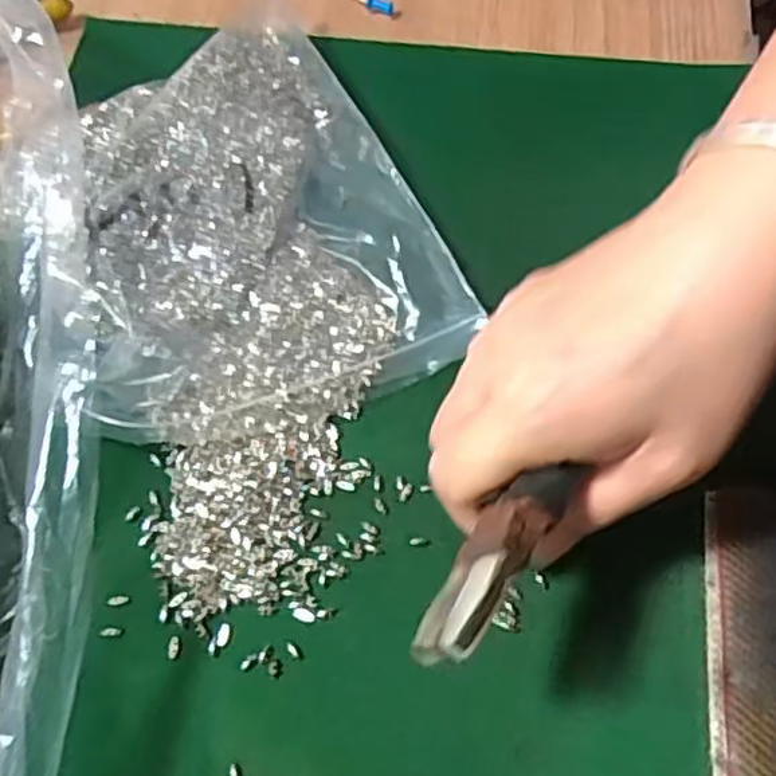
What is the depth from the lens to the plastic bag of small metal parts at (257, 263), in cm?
32.0
